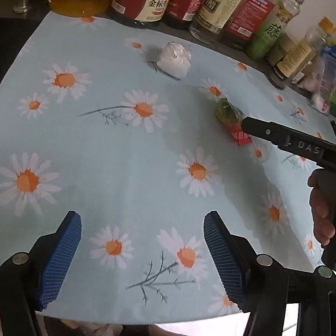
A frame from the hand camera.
Q: distance from camera to point x=9, y=238?
A: 15.7 cm.
Q: Check whether point x=293, y=74 lies at a greater depth than point x=16, y=88. True or false?
A: True.
Q: Guess how far point x=164, y=110 is from the lens.
A: 27.8 cm.
Q: From the camera, how far is point x=178, y=34?
A: 36.7 cm.
Q: depth from camera for point x=42, y=116
A: 21.2 cm.
Q: Estimate the camera's range to point x=312, y=102.
A: 47.2 cm.
Q: what is distance between point x=16, y=88 and point x=9, y=238
A: 17.1 cm.
